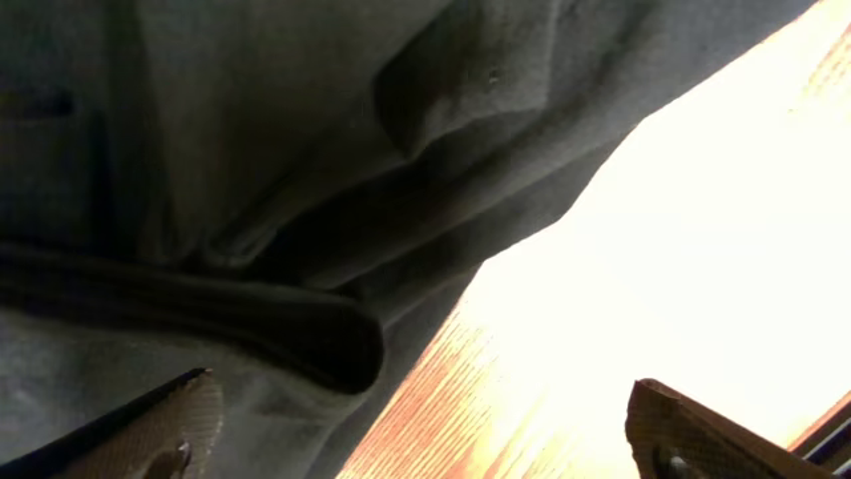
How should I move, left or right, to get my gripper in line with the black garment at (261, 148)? left
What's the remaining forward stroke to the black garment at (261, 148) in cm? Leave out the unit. 2.8
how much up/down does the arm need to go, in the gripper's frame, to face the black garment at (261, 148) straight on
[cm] up: 4.8
